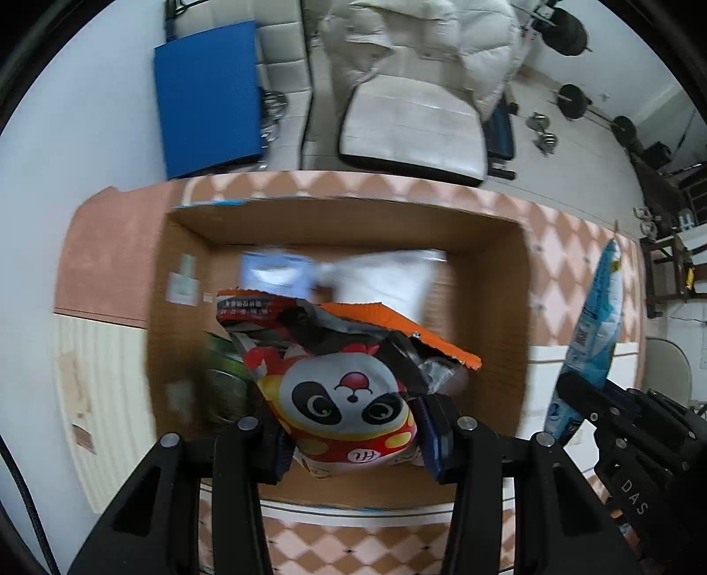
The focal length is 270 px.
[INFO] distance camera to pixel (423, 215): 21.2 cm.
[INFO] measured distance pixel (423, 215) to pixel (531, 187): 131.3 cm.
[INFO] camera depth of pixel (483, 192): 31.6 cm.
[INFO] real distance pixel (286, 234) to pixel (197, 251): 10.6 cm.
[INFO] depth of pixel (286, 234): 26.3 cm.
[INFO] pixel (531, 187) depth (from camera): 108.5 cm.
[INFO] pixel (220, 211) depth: 20.6 cm.
